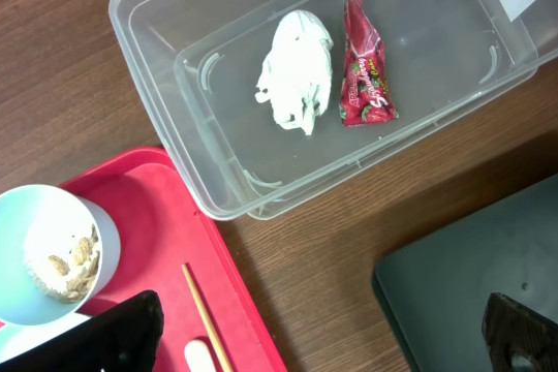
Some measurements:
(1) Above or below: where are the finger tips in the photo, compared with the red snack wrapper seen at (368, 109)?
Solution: Below.
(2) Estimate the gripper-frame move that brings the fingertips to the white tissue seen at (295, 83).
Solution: Left 2.6 cm, then up 2.9 cm, then forward 24.2 cm.
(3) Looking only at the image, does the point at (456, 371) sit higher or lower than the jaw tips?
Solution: Lower.
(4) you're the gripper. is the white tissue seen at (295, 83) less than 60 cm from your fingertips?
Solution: Yes.
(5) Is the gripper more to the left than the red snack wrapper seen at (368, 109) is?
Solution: Yes.
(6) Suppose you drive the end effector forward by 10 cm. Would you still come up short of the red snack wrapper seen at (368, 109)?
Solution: Yes.
